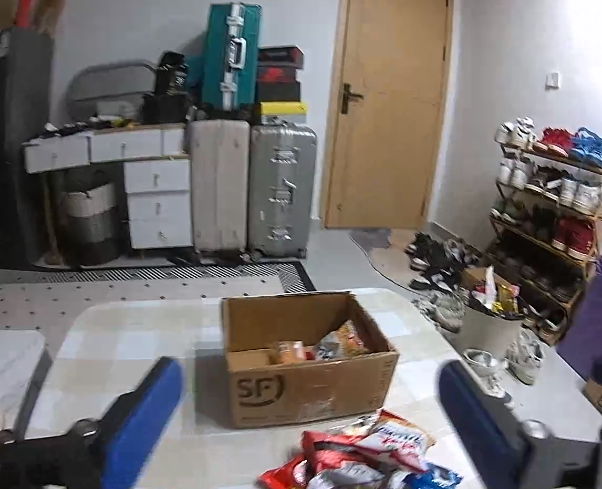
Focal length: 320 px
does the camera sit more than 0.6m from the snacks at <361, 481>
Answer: Nope.
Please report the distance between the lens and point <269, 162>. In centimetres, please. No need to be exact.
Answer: It's roughly 182cm from the lens.
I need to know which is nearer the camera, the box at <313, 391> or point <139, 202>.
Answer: The nearer one is the box at <313, 391>.
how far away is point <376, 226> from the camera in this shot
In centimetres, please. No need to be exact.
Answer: The camera is 289cm from point <376, 226>.
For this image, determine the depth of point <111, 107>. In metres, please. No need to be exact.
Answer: Roughly 1.81m from the viewpoint.
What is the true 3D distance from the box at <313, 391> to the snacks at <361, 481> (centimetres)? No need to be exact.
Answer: ~15cm
